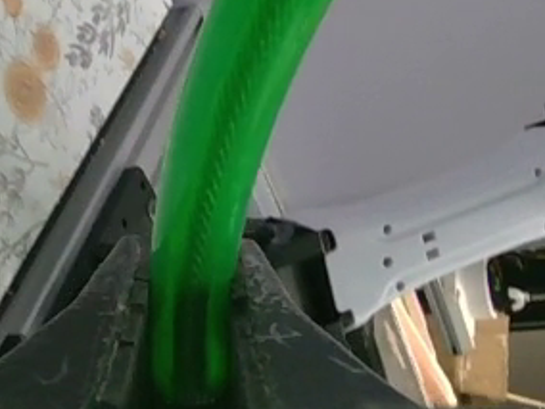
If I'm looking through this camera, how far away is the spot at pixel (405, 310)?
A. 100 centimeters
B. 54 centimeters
A
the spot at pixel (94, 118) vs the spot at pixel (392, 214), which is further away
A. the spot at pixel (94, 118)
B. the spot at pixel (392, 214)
A
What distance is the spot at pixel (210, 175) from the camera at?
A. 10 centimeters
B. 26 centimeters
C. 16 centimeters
A
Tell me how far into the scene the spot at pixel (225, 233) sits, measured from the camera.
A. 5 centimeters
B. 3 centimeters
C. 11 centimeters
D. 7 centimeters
C
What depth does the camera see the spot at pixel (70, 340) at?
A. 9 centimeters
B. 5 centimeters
A
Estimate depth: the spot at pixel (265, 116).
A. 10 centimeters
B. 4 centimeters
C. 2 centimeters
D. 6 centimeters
A
